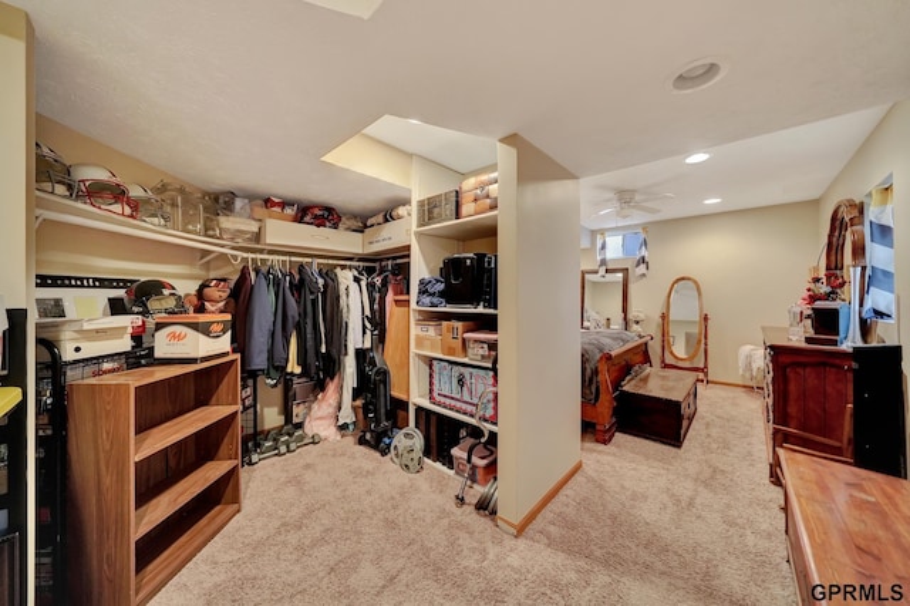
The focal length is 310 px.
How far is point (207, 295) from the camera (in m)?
2.232
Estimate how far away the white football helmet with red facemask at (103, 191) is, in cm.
153.3
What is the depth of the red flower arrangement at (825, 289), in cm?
219.6
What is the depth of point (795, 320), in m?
2.449
